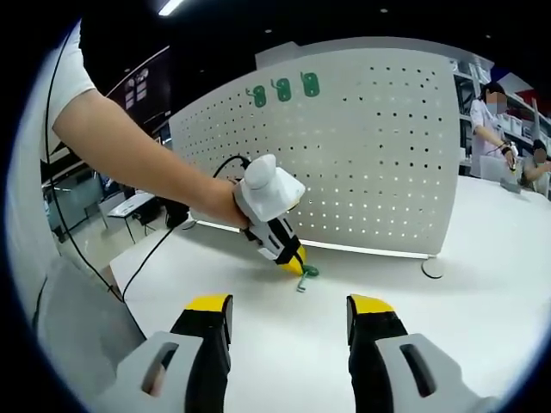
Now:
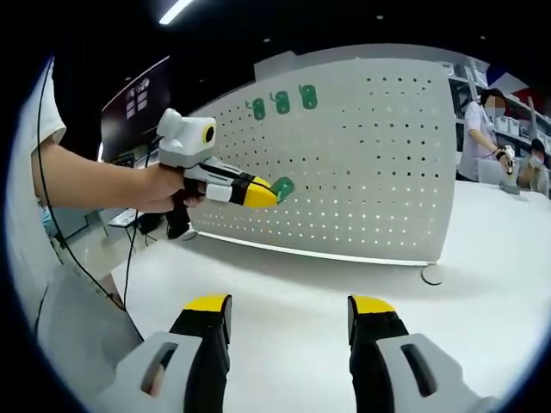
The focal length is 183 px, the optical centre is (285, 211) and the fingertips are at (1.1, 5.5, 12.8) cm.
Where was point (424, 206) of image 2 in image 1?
[426, 198]
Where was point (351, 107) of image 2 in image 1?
[353, 96]
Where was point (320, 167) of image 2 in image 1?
[321, 155]
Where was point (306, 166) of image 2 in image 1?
[308, 154]
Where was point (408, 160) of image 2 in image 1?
[411, 150]
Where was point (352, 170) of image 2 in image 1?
[354, 159]
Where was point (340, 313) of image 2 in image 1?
[339, 306]
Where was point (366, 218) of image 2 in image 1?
[367, 208]
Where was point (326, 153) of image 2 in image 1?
[328, 141]
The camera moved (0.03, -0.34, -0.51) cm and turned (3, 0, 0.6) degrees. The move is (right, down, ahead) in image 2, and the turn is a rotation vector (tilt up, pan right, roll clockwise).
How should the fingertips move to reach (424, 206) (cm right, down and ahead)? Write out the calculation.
Same point in image 1: (426, 198)
Lens distortion: too large to triangulate
Estimated depth ≈ 24.1 cm
Right of the camera ≈ 23.3 cm
Down from the camera ≈ -0.8 cm
Offset = (right, down, depth) - fingertips = (23.3, -0.8, 24.1) - (1.1, 5.5, 12.8) = (22.2, -6.3, 11.3) cm
Between the fingers? no
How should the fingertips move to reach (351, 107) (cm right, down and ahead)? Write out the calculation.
Same point in image 1: (353, 96)
Lens distortion: too large to triangulate
Estimated depth ≈ 23.9 cm
Right of the camera ≈ 10.4 cm
Down from the camera ≈ -16.5 cm
Offset = (right, down, depth) - fingertips = (10.4, -16.5, 23.9) - (1.1, 5.5, 12.8) = (9.3, -22.0, 11.1) cm
Between the fingers? no
